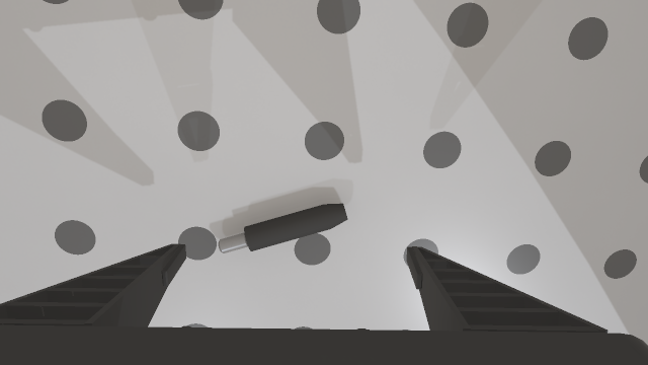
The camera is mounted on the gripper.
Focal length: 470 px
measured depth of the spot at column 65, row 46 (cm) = 15.0
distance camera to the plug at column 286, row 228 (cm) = 17.0
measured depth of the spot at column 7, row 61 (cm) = 15.0
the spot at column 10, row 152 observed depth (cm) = 16.0
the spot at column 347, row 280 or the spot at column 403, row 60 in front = spot at column 403, row 60
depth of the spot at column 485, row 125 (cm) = 17.2
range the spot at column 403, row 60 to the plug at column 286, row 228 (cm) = 7.2
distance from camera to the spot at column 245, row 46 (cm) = 15.5
